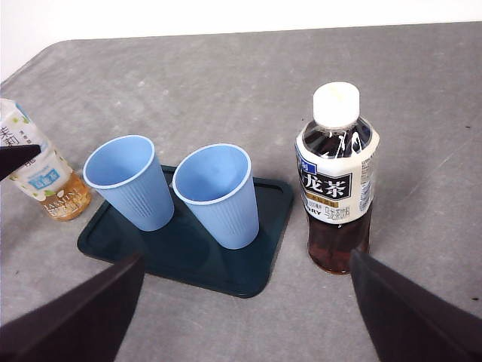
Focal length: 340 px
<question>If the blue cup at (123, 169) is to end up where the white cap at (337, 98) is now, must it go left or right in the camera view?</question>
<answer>right</answer>
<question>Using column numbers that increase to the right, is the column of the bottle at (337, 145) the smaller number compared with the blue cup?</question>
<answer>no</answer>
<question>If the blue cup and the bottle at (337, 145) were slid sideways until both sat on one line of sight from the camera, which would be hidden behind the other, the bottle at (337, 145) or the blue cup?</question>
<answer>the blue cup</answer>
